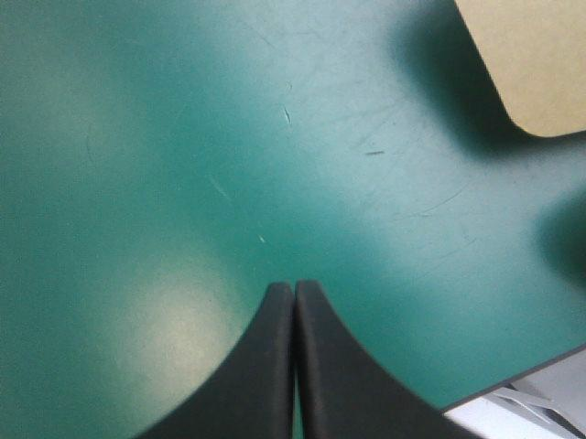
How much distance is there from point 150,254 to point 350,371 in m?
0.197

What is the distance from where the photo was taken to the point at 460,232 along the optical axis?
0.230m

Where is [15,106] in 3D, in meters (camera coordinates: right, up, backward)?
(-0.162, 0.054, -0.271)

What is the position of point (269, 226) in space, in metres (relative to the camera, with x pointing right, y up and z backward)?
(-0.011, -0.016, -0.244)

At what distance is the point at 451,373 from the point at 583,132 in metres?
0.136

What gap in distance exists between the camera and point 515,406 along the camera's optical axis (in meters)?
0.233

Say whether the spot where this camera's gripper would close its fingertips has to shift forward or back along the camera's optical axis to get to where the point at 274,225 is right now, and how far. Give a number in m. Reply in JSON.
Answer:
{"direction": "forward", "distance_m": 0.124}

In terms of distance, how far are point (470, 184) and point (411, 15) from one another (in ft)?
0.310

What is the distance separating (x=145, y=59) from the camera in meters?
0.262

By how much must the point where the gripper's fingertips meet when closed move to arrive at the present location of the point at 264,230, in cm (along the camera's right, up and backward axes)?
(-1.5, 1.4, -12.4)

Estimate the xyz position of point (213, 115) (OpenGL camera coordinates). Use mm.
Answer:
(-42, 46, -253)

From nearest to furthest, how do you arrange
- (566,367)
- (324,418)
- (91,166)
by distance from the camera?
(324,418)
(566,367)
(91,166)

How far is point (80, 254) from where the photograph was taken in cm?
25.9

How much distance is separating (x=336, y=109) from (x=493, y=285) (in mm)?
120

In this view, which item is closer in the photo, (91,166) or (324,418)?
(324,418)

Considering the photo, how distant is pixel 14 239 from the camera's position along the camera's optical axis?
0.265m

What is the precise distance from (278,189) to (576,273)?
152 mm

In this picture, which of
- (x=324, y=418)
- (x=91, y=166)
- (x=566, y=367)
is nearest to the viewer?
(x=324, y=418)

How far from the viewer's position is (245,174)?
248 millimetres

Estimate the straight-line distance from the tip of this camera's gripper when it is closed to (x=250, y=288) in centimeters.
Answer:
12.6

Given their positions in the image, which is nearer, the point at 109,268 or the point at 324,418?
the point at 324,418

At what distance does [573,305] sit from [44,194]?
0.287m

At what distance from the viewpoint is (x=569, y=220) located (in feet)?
0.733

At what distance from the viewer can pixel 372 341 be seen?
0.232 meters

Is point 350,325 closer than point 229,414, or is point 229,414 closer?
point 229,414

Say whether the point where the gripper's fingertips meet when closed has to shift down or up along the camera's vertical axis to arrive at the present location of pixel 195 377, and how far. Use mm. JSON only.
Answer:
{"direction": "down", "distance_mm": 65}

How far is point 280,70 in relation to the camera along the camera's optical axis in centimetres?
25.0
